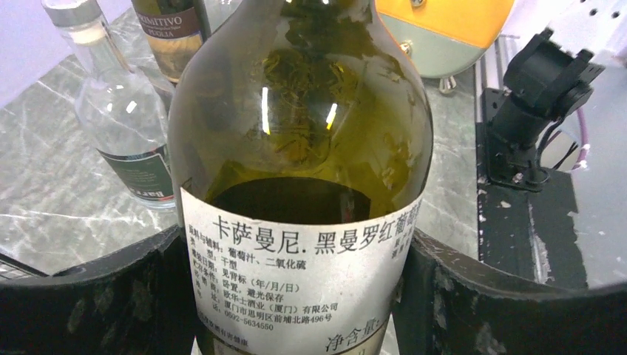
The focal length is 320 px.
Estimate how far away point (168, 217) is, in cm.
38.3
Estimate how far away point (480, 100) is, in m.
0.526
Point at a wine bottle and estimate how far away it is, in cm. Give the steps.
Pixel: (175, 31)
Opposite edges: (148, 43), (201, 21)
Apparent size = √((201 − 148)² + (43 − 21)²) = 57 px
Real size ≈ 6.5 cm
Depth = focal length × real size / apparent size = 320 × 6.5 / 57 = 36.5 cm
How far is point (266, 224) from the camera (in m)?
0.070
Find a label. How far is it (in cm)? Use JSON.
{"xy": [294, 281], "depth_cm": 7.6}
